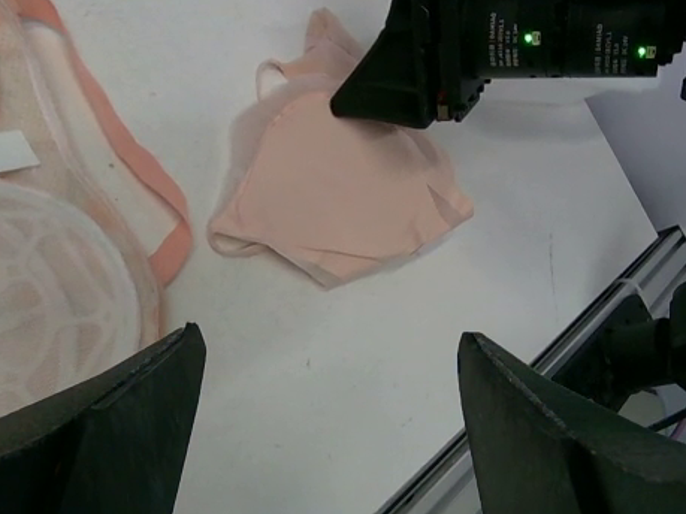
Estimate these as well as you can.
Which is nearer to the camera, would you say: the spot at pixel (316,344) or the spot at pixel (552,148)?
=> spot at pixel (316,344)
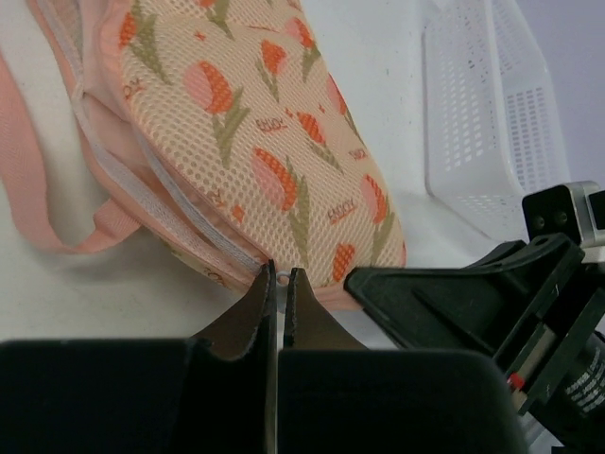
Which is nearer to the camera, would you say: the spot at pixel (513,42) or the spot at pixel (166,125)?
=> spot at pixel (166,125)
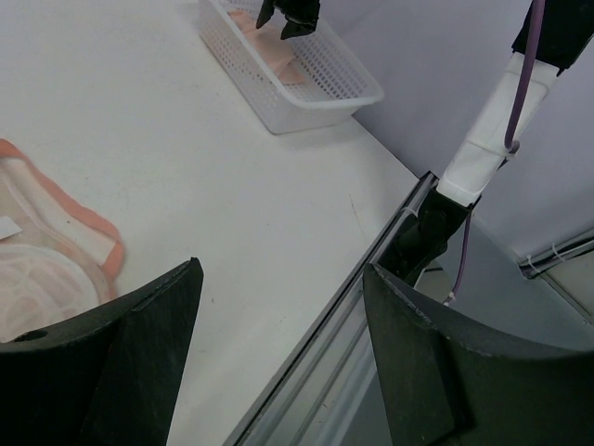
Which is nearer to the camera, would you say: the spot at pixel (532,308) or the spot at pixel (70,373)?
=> spot at pixel (70,373)
